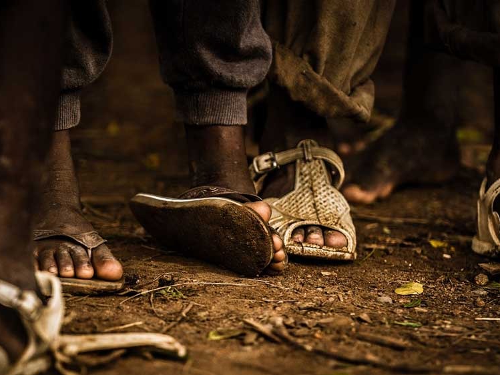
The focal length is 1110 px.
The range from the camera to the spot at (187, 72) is one hundred sixteen centimetres.
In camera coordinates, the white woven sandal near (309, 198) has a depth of one hundred twenty-one centimetres.
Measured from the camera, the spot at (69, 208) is one hundred ten centimetres away.
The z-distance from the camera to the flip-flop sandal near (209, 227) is one hundred eight centimetres.
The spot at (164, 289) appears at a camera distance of one hundred six centimetres.
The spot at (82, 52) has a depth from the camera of one hundred eleven centimetres.
